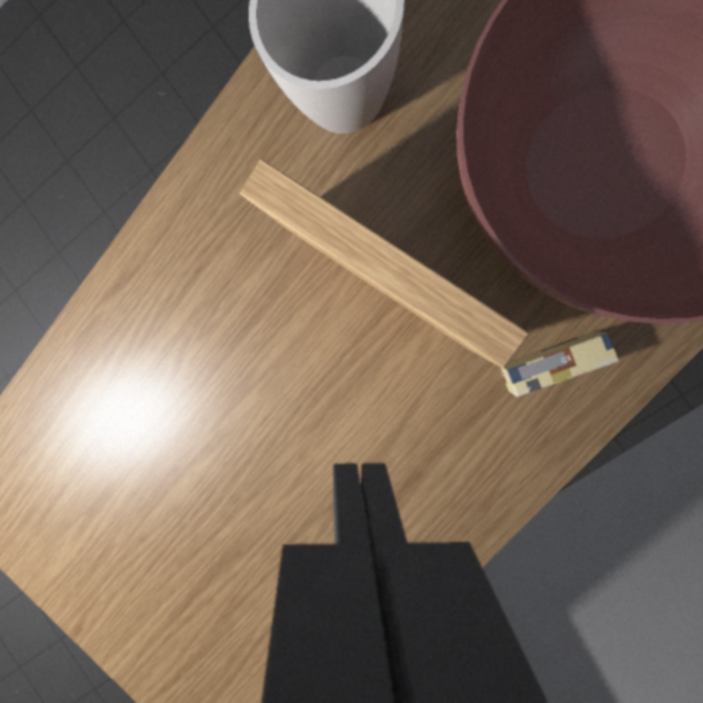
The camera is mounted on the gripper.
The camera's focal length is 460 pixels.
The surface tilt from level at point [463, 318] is 0 degrees.
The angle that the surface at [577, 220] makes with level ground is 0 degrees.
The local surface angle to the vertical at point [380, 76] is 3 degrees.
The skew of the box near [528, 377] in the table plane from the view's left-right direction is 22 degrees.
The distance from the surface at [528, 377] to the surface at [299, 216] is 188mm.
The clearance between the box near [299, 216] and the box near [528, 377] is 24mm.
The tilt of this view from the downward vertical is 8 degrees.
